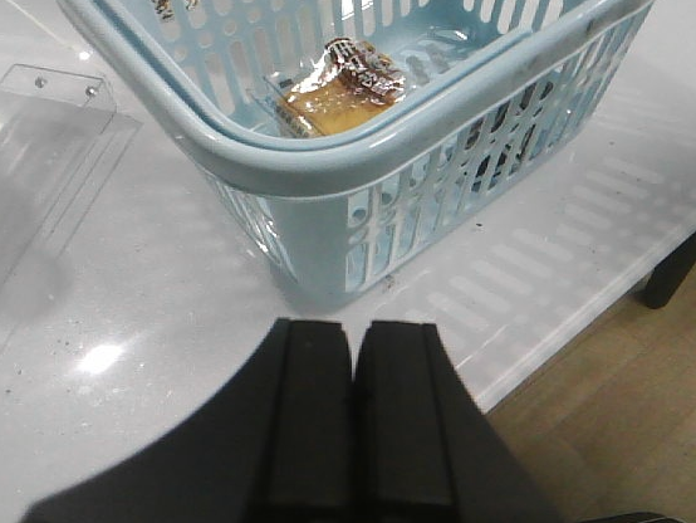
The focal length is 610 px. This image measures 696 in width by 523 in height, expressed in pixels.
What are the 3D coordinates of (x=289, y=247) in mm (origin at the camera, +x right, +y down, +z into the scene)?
(-31, -8, 327)

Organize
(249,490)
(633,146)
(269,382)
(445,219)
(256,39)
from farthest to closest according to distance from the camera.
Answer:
1. (633,146)
2. (256,39)
3. (445,219)
4. (269,382)
5. (249,490)

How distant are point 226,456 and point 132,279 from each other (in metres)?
0.361

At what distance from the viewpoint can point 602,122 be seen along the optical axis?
46.4cm

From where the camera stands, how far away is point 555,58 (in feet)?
0.854

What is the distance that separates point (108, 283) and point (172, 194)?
79 millimetres

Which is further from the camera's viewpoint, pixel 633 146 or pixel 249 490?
pixel 633 146

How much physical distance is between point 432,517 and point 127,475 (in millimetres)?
35

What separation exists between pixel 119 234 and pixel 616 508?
3.057 ft

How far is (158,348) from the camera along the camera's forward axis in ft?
1.270

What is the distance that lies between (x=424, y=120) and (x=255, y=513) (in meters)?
0.184

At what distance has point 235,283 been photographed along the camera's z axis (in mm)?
408

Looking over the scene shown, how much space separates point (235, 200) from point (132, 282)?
99mm

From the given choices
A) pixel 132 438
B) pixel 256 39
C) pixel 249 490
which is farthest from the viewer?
pixel 256 39

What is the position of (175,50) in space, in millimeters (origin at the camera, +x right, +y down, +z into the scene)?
(-110, -134, 389)

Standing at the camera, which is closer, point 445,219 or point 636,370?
point 445,219

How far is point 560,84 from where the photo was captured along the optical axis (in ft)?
1.118

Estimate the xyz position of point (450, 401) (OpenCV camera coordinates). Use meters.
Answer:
(0.015, 0.020, 0.091)

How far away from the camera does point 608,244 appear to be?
409mm

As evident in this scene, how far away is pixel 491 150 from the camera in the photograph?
34.7 cm

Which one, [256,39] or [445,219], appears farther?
[256,39]

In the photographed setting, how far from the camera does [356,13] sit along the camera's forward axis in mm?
462

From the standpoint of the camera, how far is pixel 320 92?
417 millimetres
